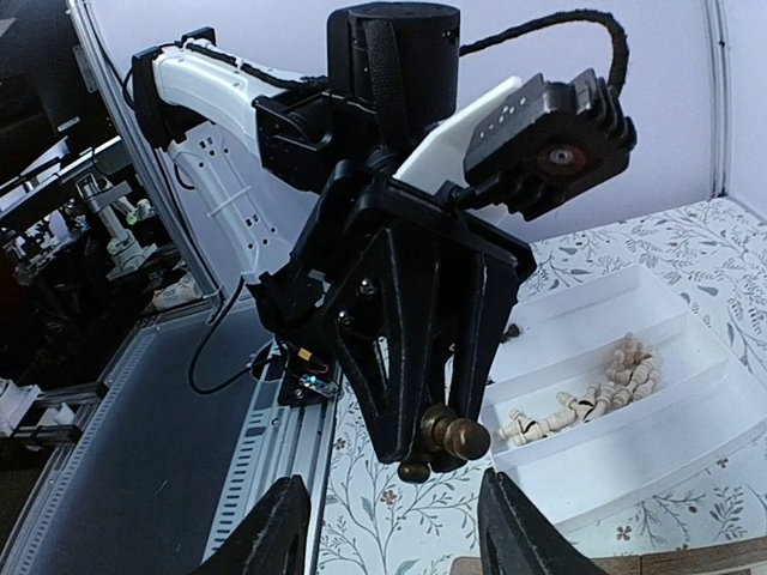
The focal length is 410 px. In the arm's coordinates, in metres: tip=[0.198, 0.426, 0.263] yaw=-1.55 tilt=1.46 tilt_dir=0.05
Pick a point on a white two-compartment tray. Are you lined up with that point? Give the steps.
White two-compartment tray: pixel (592, 470)
Going straight down, the gripper lands: below the picture
Offset right in the picture ≈ 0.113 m
Offset up in the picture ≈ 0.120 m
Picture right, in the arm's axes = (cos(yaw), sin(yaw)) = (cos(-1.55), sin(-1.55)) = (0.021, -1.000)
Picture up, in the arm's axes = (-sin(yaw), cos(yaw)) = (1.000, 0.021)
Move = offset right × picture right + offset up × picture up = 0.113 × (0.021, -1.000) + 0.120 × (1.000, 0.021) = (0.122, -0.110) m
Target = tip + move = (0.198, 0.426) + (0.122, -0.110) = (0.320, 0.316) m
Length of the move = √(0.122² + (-0.110)²) = 0.164 m
Lined up (within 0.02 m)? 0.164 ≥ 0.02, so no
